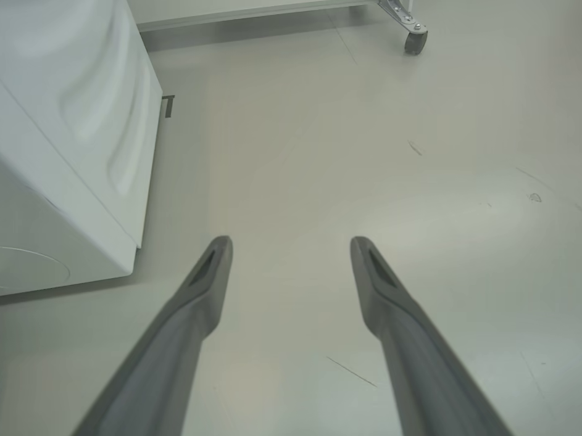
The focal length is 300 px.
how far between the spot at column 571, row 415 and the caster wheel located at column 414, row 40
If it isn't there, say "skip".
75.0 centimetres
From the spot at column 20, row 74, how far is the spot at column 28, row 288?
25.2 centimetres
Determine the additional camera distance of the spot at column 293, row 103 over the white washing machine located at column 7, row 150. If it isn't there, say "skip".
43.1 centimetres
